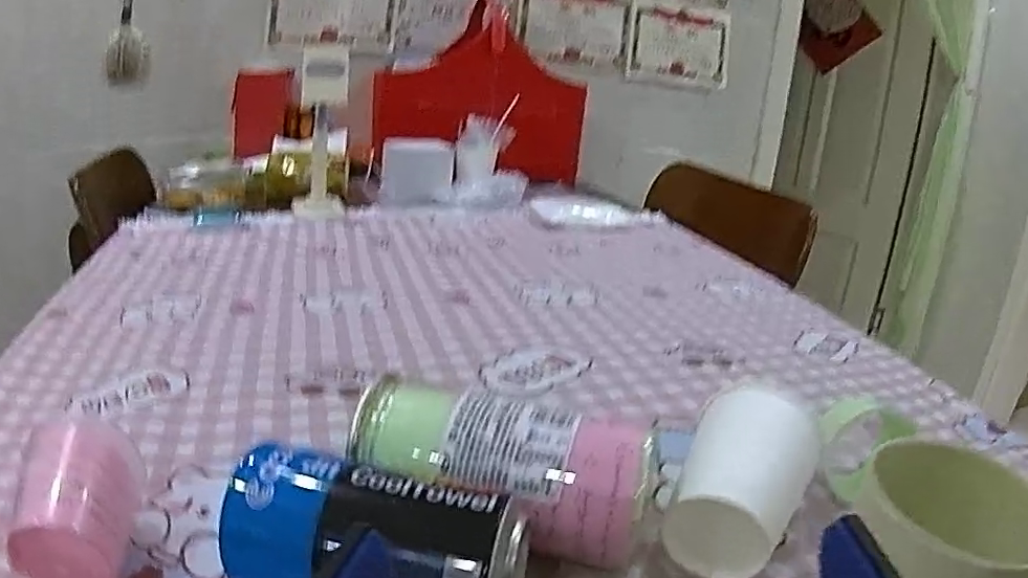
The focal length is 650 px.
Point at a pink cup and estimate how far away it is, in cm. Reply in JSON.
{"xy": [81, 476], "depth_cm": 20.4}
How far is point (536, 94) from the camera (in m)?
1.16
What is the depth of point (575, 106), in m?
1.22
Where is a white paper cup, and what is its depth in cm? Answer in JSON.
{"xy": [756, 448], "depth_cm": 30.0}
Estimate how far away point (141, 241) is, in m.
0.64
